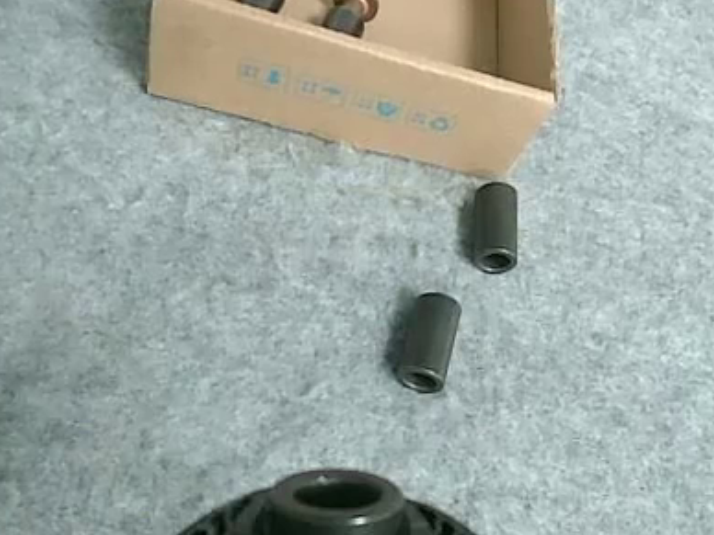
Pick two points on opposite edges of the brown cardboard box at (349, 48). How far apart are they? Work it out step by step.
Real span ≈ 15.8 cm
Opposite edges: (148, 48), (556, 48)
Apparent span = 556 − 148 = 408 px
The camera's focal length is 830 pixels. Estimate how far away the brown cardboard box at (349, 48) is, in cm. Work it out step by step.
Depth = focal length × real span ÷ apparent span = 830 × 15.8 ÷ 408 = 32.1 cm
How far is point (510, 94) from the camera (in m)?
0.31
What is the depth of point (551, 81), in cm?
32.4
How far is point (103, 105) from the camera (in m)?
0.32
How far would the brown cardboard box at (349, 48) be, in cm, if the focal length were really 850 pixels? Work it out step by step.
Depth = focal length × real span ÷ apparent span = 850 × 15.8 ÷ 408 = 32.9 cm
